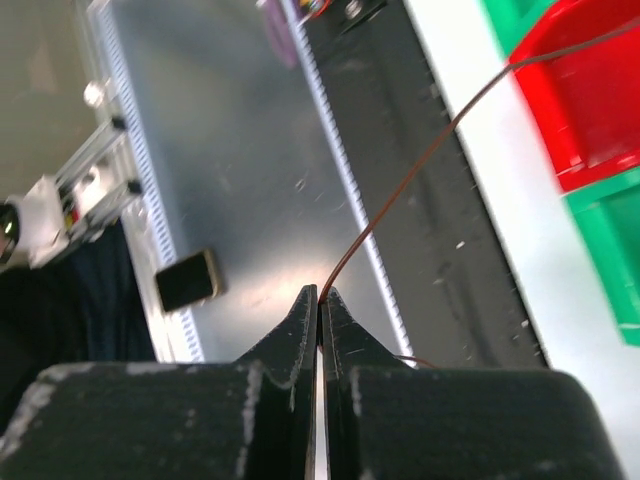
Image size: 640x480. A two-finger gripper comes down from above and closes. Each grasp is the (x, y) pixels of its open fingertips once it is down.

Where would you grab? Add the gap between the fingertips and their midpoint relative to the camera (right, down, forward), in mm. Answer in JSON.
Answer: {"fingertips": [[437, 127], [456, 143]], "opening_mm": 26, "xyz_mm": [118, -104, 377]}

